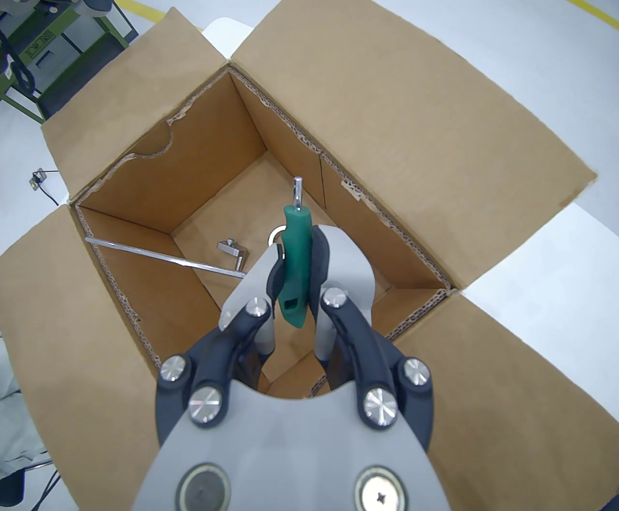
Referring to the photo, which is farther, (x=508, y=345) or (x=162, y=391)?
(x=508, y=345)

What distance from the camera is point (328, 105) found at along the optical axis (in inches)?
7.62

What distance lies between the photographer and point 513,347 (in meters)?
0.127

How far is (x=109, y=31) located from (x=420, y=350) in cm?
203.5

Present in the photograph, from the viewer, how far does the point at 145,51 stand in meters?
0.251

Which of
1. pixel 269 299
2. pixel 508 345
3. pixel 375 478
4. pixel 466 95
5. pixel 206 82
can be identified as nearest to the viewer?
pixel 375 478

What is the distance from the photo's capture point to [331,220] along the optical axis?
34.7cm

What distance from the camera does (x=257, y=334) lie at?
0.082 metres

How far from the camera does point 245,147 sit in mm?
343

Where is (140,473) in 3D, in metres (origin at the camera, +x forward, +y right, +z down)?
(0.171, -0.128, 0.184)

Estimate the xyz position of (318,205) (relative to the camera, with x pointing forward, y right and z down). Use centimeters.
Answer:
(35.3, 2.9, -6.4)

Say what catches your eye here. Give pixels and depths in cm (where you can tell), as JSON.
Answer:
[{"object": "T-handle wrench", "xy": [295, 262], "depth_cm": 12.2}, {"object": "small metal bracket", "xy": [232, 248], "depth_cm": 33.7}, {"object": "metal ring", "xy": [275, 237]}]

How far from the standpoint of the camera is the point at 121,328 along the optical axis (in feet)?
0.664

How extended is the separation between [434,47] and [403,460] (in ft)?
0.819

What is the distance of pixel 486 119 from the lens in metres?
0.153

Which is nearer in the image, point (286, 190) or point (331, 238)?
point (331, 238)

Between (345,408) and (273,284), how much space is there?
0.184 feet

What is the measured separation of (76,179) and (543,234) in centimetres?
59.5
